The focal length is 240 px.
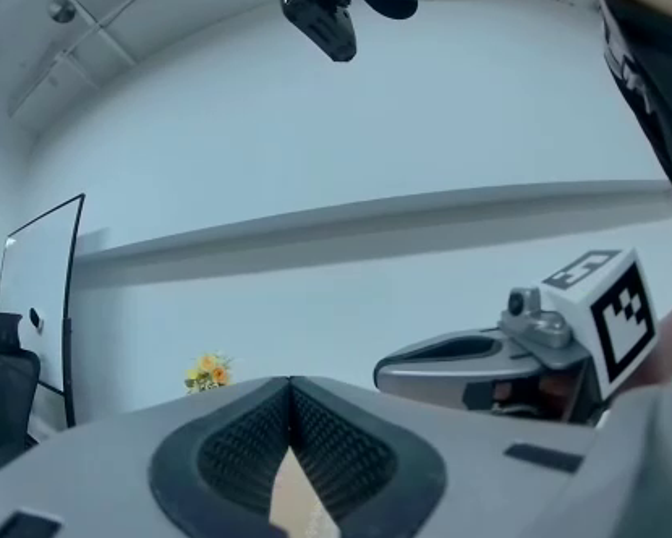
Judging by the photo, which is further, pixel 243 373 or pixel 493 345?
pixel 243 373

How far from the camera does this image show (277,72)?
88.3 cm

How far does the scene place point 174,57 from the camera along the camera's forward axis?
101.8 centimetres

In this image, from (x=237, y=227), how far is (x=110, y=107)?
1.493 m

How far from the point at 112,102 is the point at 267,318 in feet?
5.990

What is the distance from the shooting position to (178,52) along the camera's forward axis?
1.023m

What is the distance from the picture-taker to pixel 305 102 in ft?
2.732

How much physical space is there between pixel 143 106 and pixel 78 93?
1.142 metres

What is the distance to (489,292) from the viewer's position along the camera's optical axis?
78.7 cm

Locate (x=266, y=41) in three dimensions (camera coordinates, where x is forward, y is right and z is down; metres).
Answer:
(0.941, -0.304, -1.187)

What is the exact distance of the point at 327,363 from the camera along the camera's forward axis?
80.2 cm

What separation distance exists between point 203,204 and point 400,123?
767 mm

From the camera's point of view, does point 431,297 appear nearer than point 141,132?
Yes

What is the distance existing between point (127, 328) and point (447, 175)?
4.730 ft

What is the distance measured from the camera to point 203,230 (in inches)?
31.13

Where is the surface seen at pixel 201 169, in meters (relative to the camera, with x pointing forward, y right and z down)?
(0.823, -0.520, -0.397)

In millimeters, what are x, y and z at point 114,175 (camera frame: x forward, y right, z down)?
(885, -1121, -478)

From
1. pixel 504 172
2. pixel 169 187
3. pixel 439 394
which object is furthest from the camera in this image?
pixel 169 187

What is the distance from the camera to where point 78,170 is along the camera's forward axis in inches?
37.03

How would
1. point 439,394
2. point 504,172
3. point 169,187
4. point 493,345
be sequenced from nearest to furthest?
point 439,394 < point 493,345 < point 504,172 < point 169,187

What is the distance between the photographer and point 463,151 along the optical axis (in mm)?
741

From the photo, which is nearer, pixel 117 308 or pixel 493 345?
pixel 493 345

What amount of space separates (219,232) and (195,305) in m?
0.319
